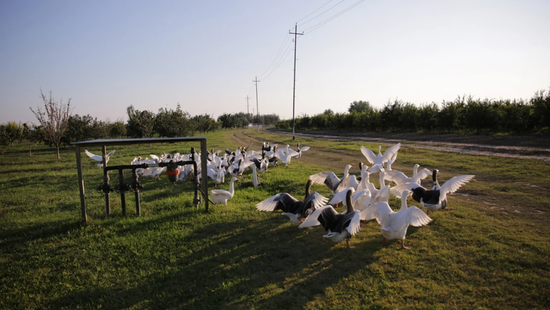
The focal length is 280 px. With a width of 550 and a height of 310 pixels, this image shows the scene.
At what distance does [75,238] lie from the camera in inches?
213

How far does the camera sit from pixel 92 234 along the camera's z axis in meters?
5.54

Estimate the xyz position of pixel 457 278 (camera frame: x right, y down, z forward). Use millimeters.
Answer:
(2520, 1703, 3896)

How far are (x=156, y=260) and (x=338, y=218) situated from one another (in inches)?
123

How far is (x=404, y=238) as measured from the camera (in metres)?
4.71

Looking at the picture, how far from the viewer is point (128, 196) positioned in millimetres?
8727

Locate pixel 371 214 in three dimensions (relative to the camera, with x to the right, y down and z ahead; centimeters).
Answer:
(172, 104, 500)

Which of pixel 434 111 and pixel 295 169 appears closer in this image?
pixel 295 169

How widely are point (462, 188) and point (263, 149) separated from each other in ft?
31.5

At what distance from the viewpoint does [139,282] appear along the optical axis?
4.13 metres

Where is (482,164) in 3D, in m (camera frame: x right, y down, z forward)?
(8.01, 0.38, 10.88)

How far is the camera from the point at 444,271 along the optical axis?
406cm

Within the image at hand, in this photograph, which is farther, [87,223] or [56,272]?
[87,223]

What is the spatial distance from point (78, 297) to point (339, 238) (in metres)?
3.87

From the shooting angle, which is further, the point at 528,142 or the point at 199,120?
the point at 199,120

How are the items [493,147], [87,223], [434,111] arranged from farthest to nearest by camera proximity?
[434,111] > [493,147] > [87,223]

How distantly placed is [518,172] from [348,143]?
12.4 metres

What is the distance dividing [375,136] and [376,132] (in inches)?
189

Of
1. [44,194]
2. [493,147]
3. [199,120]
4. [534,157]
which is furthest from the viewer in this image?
[199,120]

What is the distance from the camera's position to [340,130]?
3959 cm

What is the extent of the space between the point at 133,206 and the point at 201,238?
123 inches

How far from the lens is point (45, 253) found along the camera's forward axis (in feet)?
16.2

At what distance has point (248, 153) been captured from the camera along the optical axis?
46.0 ft
